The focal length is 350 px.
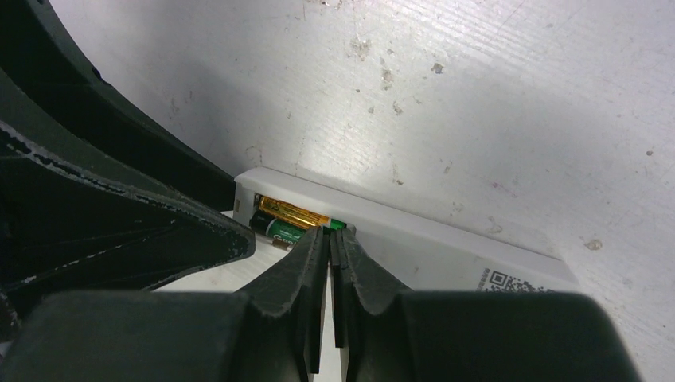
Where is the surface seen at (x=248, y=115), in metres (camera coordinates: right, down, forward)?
(-0.043, -0.037, 0.171)

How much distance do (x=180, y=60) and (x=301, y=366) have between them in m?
0.160

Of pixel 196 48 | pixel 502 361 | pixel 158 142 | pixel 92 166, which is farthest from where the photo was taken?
pixel 196 48

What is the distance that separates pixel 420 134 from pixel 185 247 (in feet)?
0.344

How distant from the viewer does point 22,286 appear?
104 millimetres

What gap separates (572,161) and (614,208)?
0.024 metres

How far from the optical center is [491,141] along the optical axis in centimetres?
13.8

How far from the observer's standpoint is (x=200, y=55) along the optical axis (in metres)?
0.170

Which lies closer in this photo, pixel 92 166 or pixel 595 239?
pixel 92 166

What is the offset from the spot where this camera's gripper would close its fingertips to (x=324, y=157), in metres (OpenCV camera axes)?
(-0.002, -0.034, 0.014)

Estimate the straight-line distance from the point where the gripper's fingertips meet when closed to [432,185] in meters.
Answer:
0.050

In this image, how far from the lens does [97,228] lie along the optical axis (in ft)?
0.364

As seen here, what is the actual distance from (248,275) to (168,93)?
4.30 inches

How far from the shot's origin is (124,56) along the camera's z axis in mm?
185

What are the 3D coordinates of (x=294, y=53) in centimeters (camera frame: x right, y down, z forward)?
(-1.8, -6.1, 15.4)

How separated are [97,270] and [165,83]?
10.5cm

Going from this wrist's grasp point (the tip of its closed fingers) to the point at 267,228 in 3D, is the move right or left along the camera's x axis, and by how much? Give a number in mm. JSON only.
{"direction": "left", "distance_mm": 29}

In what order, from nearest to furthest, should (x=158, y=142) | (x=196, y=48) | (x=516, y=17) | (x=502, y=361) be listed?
1. (x=502, y=361)
2. (x=516, y=17)
3. (x=158, y=142)
4. (x=196, y=48)

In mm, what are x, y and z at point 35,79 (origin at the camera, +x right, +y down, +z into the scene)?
(-107, -40, 122)

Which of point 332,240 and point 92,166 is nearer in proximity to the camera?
point 92,166

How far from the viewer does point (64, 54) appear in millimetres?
123

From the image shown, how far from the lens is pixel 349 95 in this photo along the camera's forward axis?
152mm

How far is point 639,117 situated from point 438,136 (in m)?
0.069

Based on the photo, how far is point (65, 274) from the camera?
0.112 m

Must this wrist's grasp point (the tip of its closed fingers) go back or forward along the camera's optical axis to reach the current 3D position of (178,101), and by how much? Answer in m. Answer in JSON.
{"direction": "forward", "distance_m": 0.032}

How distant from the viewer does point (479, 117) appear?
137 mm

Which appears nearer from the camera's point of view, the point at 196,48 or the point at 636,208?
the point at 636,208
